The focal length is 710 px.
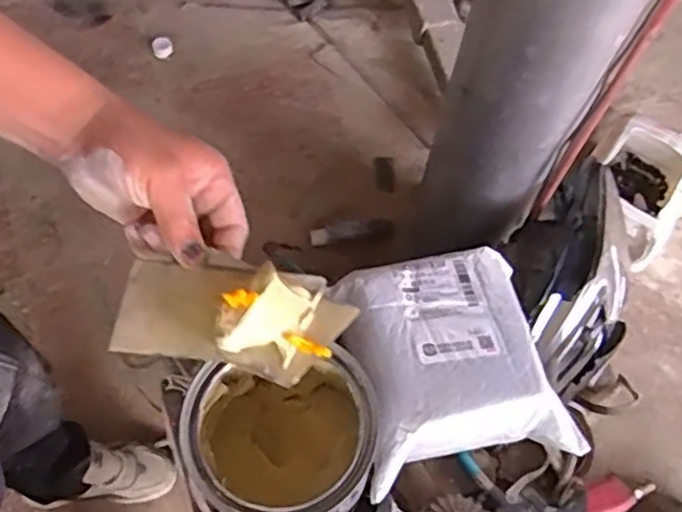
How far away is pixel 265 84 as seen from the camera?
6.037 feet

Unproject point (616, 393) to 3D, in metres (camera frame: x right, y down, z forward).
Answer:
(0.515, 0.256, 1.326)

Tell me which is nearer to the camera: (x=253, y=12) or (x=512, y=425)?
(x=512, y=425)

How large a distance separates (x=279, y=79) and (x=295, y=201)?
12.60 inches

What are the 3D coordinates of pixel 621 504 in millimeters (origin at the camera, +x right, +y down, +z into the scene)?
(264, 234, 667)

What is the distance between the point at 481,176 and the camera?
1.18 meters

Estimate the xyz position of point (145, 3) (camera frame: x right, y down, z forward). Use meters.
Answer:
(-0.535, -0.692, 1.942)

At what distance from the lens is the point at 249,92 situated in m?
1.85

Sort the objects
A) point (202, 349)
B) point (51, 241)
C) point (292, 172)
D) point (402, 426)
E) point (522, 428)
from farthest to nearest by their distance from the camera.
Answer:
point (292, 172) → point (51, 241) → point (522, 428) → point (402, 426) → point (202, 349)

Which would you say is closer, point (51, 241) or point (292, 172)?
point (51, 241)

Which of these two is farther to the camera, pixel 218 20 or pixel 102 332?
pixel 218 20

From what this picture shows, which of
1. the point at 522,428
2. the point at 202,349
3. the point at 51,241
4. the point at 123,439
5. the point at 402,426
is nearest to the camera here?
the point at 202,349

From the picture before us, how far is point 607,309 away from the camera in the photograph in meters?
1.19

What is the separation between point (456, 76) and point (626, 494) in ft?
2.06

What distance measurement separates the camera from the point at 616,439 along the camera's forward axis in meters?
1.44

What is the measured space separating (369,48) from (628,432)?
3.746 ft

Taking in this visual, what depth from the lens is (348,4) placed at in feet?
6.53

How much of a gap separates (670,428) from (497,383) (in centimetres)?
104.9

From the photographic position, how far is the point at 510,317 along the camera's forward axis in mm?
651

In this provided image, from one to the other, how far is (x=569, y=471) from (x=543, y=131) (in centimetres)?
52.3

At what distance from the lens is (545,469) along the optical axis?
686 mm

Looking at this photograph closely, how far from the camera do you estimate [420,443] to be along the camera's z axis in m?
0.60

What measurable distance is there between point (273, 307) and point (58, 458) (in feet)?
2.66
